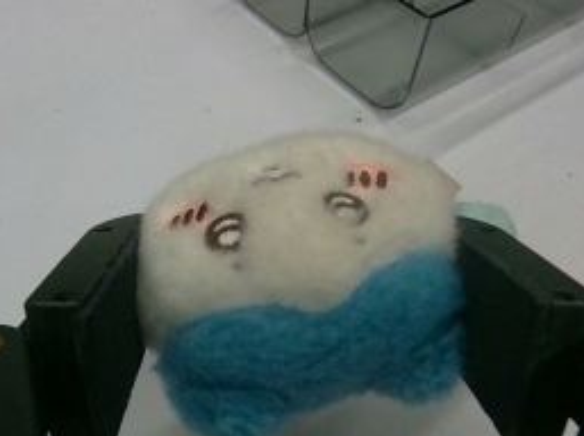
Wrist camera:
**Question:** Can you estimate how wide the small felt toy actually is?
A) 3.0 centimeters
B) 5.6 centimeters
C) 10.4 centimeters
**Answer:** B)

